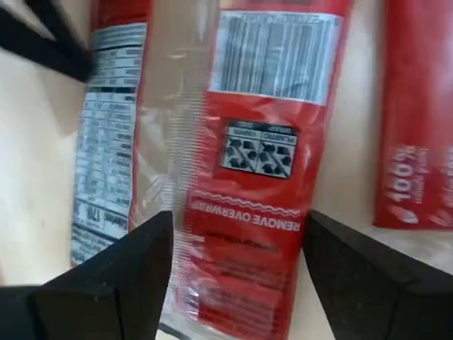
Looking at this wrist camera image, in which direction, left or right, would the nutrition label at (x=108, y=121) have to be shifted to sit in line with the gripper?
Right
Going from the nutrition label at (x=108, y=121) to the bag at (x=444, y=156), what are the camera-frame left/right, up/down and forward/back distances? Use centimeters. No need to be exact.
11 cm to the right, 2 cm down, 4 cm back
